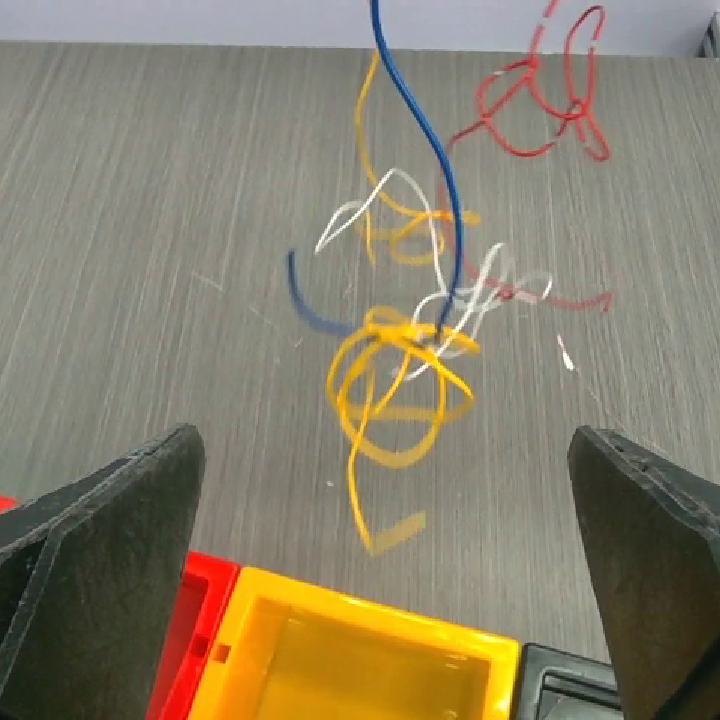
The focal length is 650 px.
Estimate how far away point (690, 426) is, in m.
0.387
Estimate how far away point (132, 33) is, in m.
0.564
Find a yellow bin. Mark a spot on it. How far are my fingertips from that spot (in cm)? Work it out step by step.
Where the fingertips would meet: pixel (395, 442), depth ≈ 14.9 cm
Yellow bin: pixel (327, 656), depth ≈ 32.5 cm
Ahead = object depth − fingertip depth = 32.5 − 14.9 = 17.6 cm
Right of the fingertips ≈ -3.8 cm
Down from the fingertips ≈ 13.0 cm
Total distance = √(ahead² + right² + down²) = √(17.6² + (-3.8)² + 13.0²) = 22.2 cm
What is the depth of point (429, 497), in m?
0.368
